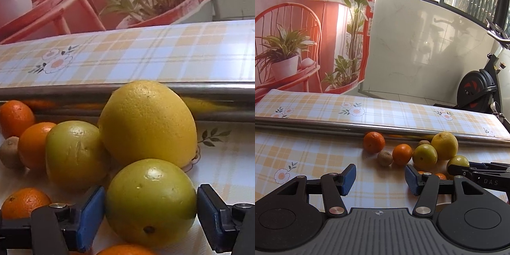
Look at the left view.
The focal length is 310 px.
23 centimeters — is the large yellow citrus at (x=147, y=124) closer than that to the camera? Format: JSON

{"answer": true}

5 centimeters — is the green citrus at (x=150, y=204) closer than that to the camera? Format: JSON

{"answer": false}

40 centimeters — is the surface at (x=35, y=16) closer than that to the camera? Format: JSON

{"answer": false}

150 centimeters — is the surface at (x=0, y=32) closer than that to the camera? Format: JSON

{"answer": true}

